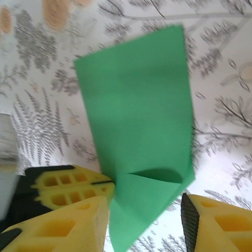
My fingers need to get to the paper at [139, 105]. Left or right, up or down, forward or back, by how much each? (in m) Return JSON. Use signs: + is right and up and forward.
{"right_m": -0.003, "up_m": 0.023, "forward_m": 0.071}
